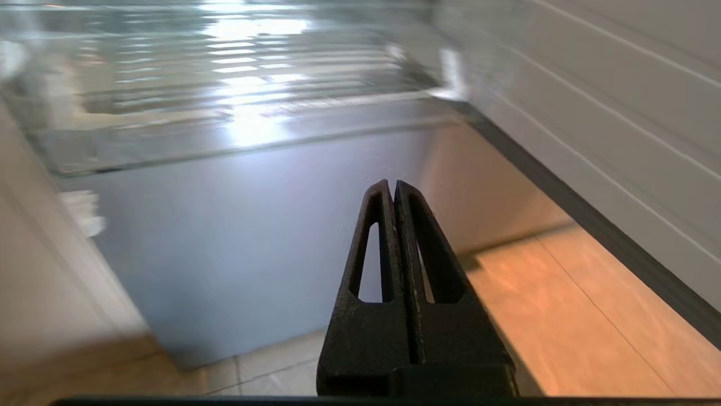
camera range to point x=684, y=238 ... 30 centimetres.
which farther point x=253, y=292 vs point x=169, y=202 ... Point x=253, y=292.
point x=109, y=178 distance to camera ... 50 centimetres.
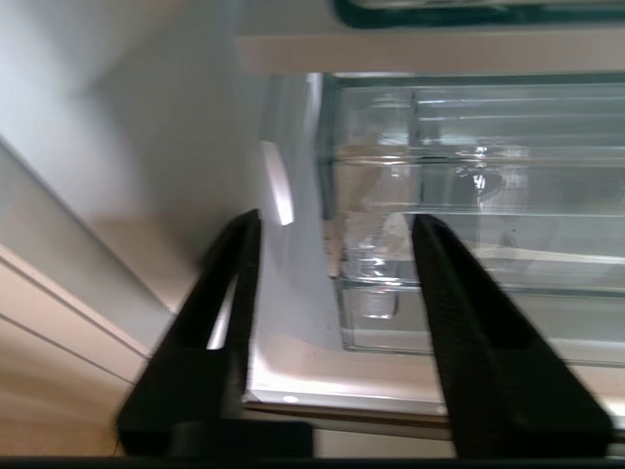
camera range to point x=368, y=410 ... 24 centimetres.
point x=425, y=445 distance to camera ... 23 centimetres.
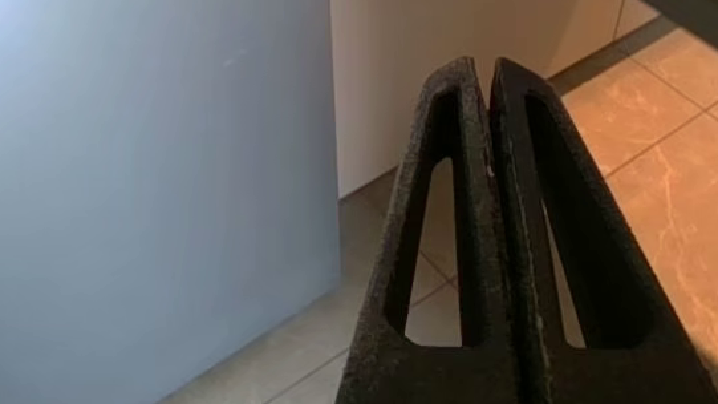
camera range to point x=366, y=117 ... 112 centimetres.
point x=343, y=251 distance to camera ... 125 centimetres.
